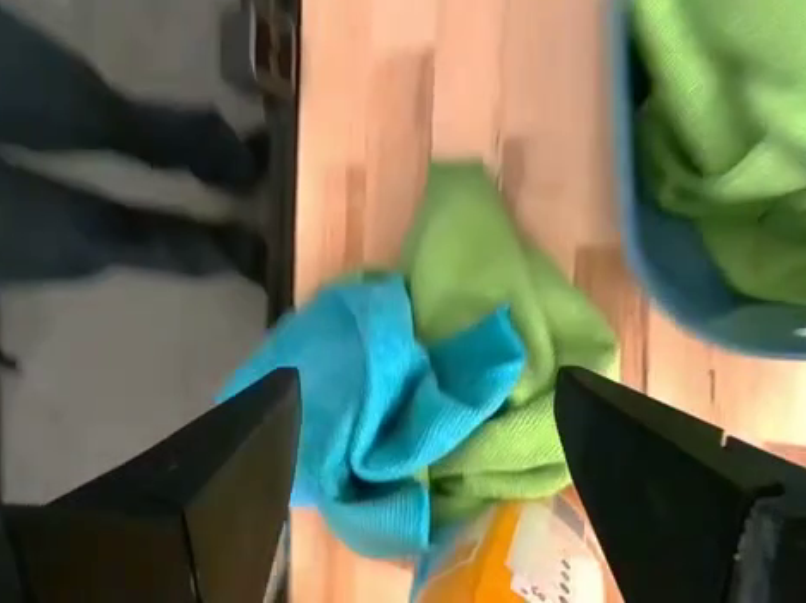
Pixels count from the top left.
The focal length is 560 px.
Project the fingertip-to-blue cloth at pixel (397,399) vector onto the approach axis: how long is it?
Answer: 131 mm.
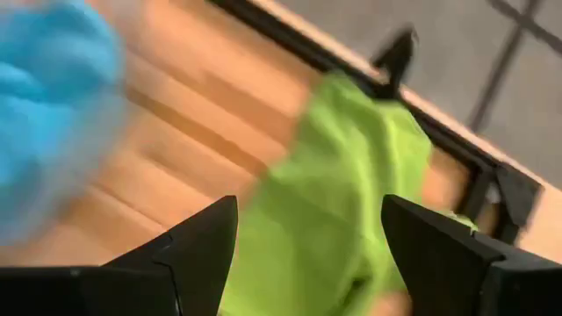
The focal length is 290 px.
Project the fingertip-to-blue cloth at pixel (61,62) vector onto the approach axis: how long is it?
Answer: 155 mm.
